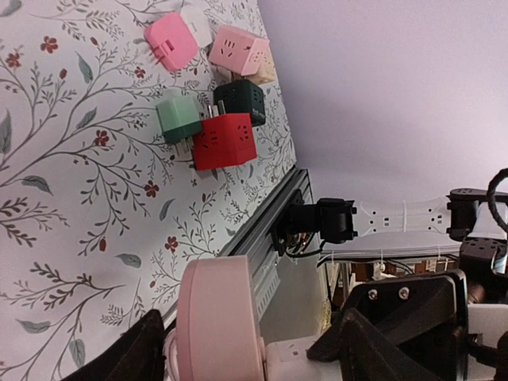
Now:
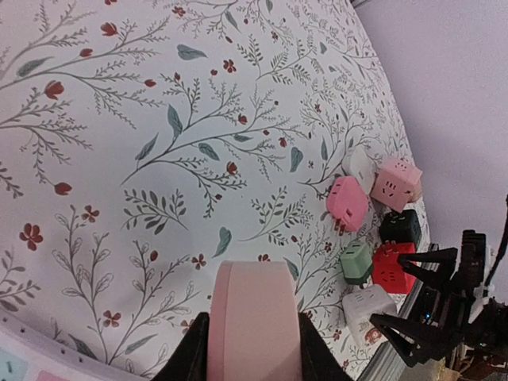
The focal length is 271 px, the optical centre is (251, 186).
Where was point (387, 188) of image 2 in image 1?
[226, 48]
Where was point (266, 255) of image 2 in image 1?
[54, 40]
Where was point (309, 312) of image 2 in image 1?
[103, 132]
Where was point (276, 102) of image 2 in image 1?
out of view
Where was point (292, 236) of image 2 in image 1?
[92, 38]
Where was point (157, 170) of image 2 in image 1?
out of view
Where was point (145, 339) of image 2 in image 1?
out of view
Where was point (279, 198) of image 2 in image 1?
[87, 0]
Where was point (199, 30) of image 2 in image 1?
out of view
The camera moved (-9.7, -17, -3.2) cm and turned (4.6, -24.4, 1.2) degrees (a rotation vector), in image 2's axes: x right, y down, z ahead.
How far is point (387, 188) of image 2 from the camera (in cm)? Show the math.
Same point in image 1: (226, 48)
Lens distortion: too large to triangulate
Estimated depth ≈ 37.4 cm
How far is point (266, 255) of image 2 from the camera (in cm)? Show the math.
Same point in image 1: (54, 40)
Lens distortion: too large to triangulate
Estimated depth ≈ 25.5 cm
